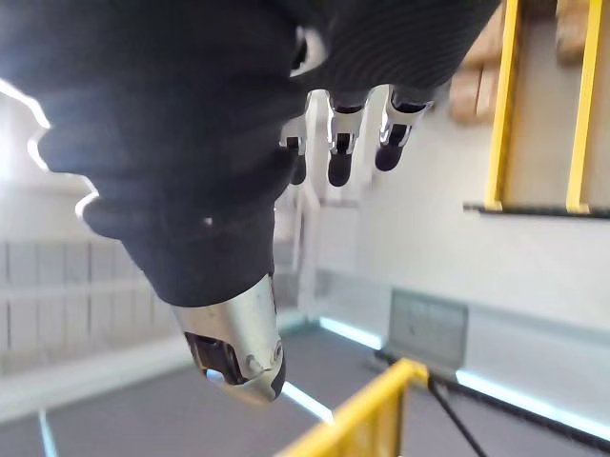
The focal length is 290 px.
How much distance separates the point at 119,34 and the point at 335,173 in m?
0.176

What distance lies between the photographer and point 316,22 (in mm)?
49

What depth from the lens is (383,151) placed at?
185mm

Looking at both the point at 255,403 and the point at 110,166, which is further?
the point at 255,403

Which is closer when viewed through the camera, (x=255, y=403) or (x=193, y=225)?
(x=193, y=225)

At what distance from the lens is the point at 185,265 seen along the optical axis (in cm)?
6.2

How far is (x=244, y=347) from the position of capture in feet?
0.246

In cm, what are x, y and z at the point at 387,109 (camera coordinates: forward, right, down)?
(14.3, 4.4, -6.4)

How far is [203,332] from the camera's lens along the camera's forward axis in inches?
2.82

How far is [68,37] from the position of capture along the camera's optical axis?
0.123ft

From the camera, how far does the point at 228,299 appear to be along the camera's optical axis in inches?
2.67

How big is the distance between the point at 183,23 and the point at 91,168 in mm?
30

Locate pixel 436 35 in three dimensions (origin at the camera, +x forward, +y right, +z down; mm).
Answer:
(62, 30, -44)

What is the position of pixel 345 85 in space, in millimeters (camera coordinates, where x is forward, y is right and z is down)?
(72, 12, -38)

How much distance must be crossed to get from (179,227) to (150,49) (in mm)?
29

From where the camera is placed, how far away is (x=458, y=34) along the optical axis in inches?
2.49

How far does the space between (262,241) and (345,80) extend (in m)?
0.044

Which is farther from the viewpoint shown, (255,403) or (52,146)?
(255,403)

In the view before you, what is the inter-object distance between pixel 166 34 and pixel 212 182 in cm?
2.3

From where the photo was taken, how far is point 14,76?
0.140ft

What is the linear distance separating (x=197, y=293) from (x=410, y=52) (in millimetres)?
73
